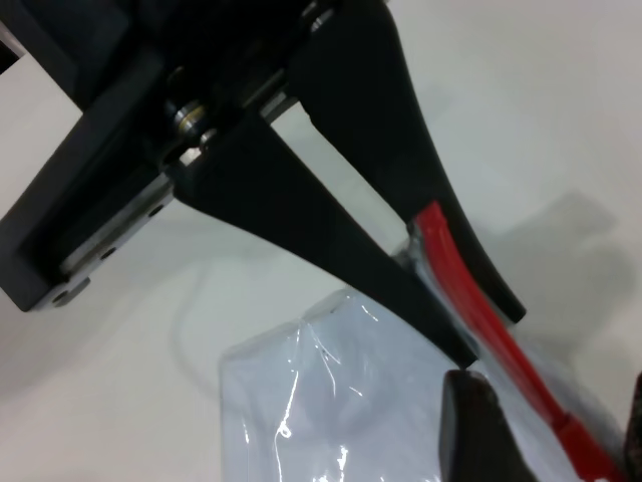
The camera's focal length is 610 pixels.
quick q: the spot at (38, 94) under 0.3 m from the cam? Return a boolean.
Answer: False
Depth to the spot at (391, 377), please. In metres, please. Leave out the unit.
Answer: 0.268
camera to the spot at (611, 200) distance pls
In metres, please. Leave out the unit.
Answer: 0.264
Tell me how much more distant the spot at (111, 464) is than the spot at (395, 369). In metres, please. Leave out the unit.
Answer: 0.050
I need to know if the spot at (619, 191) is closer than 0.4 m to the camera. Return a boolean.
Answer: True
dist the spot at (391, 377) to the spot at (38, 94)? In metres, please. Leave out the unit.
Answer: 0.459
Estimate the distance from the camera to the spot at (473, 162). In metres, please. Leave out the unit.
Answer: 0.307
